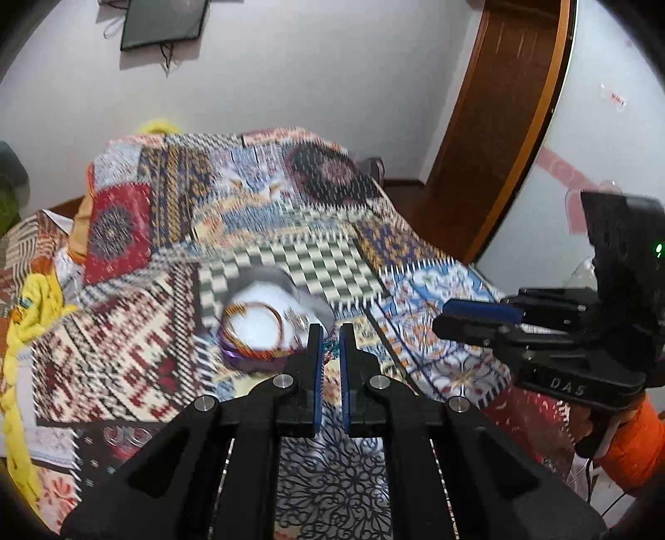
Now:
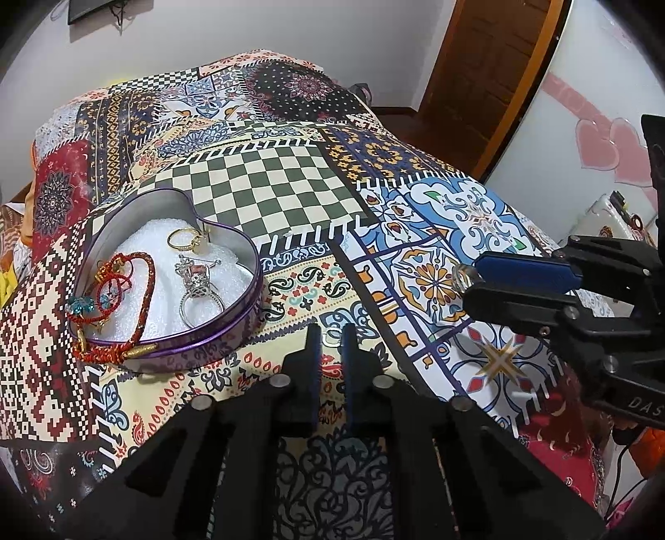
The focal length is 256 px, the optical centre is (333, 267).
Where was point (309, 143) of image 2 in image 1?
[348, 240]
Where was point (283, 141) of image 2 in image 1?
[331, 236]
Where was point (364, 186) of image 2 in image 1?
[383, 272]
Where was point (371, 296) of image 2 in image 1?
[387, 339]
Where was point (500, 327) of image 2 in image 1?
[463, 360]
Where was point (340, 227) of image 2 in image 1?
[369, 299]
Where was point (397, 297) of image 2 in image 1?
[402, 340]
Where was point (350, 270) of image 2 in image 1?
[375, 324]
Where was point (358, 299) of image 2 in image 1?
[380, 340]
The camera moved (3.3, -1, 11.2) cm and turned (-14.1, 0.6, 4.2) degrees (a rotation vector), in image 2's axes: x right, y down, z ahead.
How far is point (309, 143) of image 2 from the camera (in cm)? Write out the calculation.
Same point in image 1: (348, 240)
Lens distortion: too large to triangulate
Depth ≈ 21.8 cm
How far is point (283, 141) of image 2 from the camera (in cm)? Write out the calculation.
Same point in image 1: (331, 236)
Lens distortion: too large to triangulate
Depth ≈ 20.7 cm
